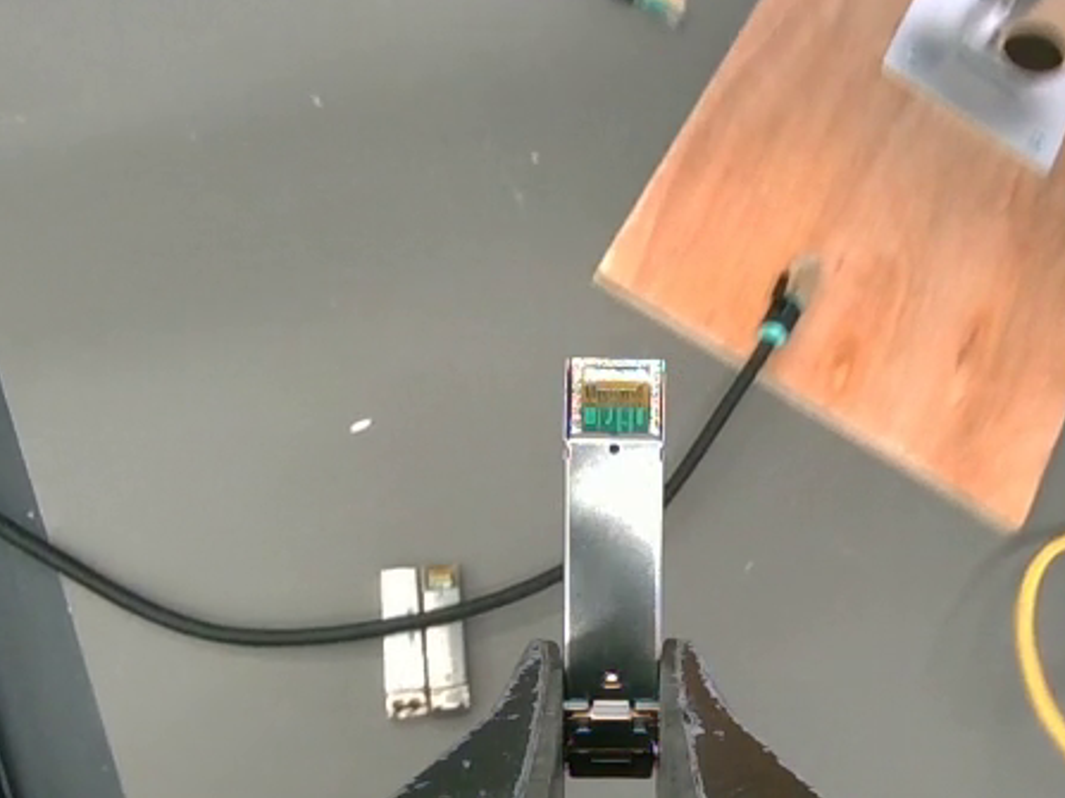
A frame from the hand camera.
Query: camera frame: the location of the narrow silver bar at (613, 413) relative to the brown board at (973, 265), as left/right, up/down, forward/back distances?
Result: left: 160 mm, then down: 111 mm, then back: 317 mm
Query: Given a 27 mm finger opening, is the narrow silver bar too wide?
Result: no
